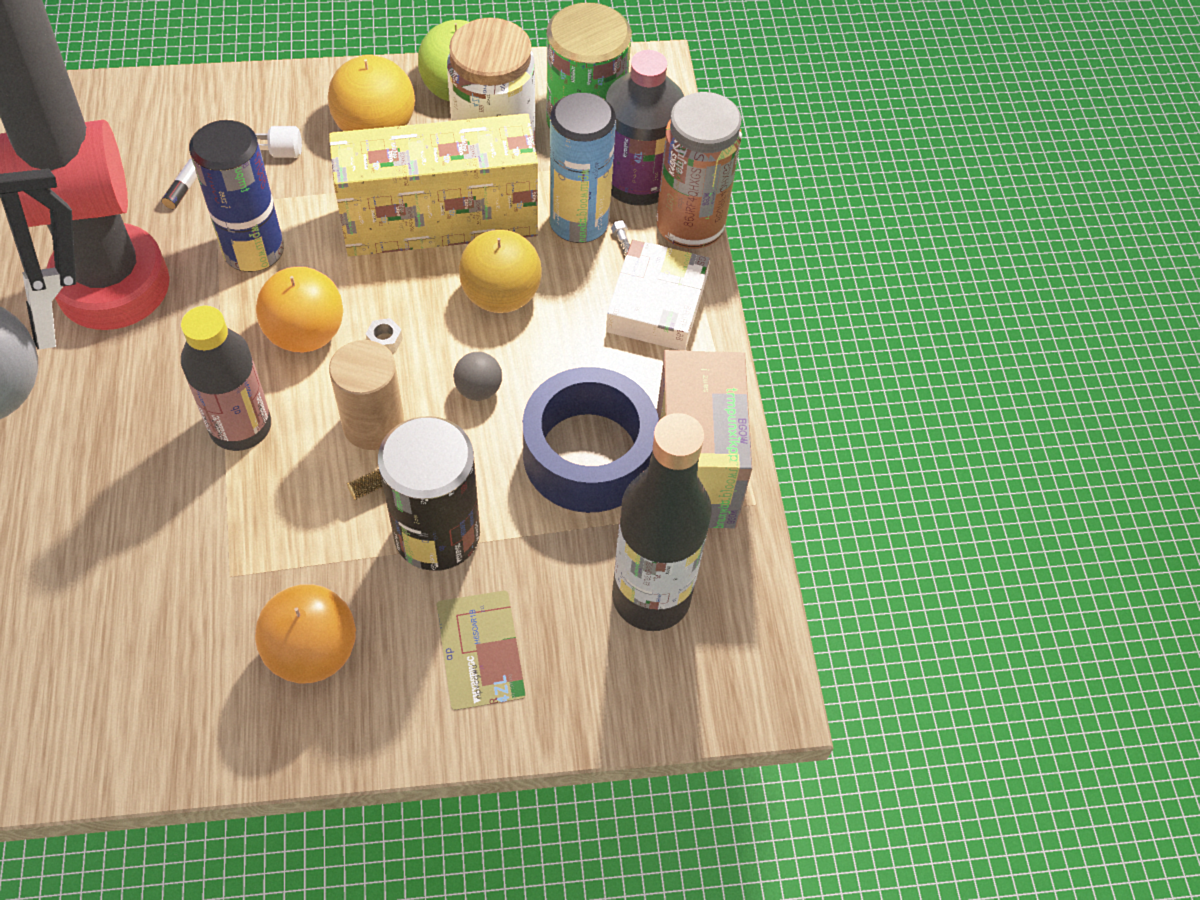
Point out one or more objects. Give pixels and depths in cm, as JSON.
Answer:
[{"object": "bottle", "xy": [223, 380], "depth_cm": 96.8}]

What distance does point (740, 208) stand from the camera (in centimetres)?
213.4

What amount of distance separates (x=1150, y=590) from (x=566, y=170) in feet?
3.746

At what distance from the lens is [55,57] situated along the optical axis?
0.926 metres

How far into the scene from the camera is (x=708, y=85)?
2.273 meters

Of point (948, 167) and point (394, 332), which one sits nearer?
point (394, 332)

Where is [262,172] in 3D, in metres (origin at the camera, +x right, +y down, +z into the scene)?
(-0.270, -0.222, 1.062)

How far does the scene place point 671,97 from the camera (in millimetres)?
1114

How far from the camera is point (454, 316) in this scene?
3.689 ft

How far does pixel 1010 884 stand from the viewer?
160.2 centimetres

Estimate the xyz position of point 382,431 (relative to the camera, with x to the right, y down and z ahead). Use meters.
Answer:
(-0.169, -0.014, 1.034)

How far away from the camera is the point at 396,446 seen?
916mm

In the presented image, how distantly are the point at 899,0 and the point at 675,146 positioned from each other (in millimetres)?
1520

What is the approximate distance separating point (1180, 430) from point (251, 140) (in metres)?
1.462

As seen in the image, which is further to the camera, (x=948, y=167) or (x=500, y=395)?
(x=948, y=167)

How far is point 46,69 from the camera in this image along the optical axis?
0.921 metres

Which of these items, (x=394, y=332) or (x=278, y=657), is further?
(x=394, y=332)

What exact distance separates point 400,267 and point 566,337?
161 millimetres
